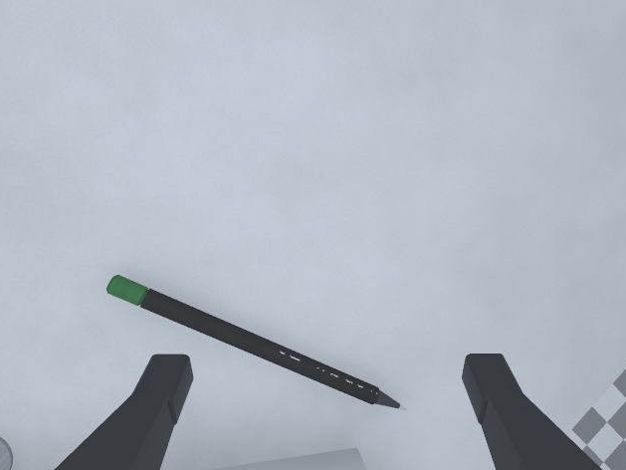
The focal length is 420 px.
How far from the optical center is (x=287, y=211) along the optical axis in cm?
16.9

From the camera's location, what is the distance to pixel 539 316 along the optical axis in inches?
7.58

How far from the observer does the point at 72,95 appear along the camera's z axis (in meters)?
0.152

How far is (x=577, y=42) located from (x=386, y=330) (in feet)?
0.486

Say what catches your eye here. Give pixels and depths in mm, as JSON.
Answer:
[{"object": "pen", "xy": [246, 341], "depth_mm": 164}]

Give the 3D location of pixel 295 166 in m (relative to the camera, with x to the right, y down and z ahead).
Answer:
(-0.007, -0.027, 0.167)

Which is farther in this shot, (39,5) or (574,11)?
(574,11)

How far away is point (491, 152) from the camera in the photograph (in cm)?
18.0

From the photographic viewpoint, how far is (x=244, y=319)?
6.72 inches

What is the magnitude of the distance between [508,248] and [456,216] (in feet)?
0.096

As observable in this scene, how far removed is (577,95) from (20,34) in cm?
21.7

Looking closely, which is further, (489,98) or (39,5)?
(489,98)

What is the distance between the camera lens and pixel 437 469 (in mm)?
193

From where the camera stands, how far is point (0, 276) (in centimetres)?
15.5

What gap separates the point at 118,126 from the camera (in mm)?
156

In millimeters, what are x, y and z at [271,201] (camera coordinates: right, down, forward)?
(-16, -13, 167)

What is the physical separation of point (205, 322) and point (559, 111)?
0.567ft
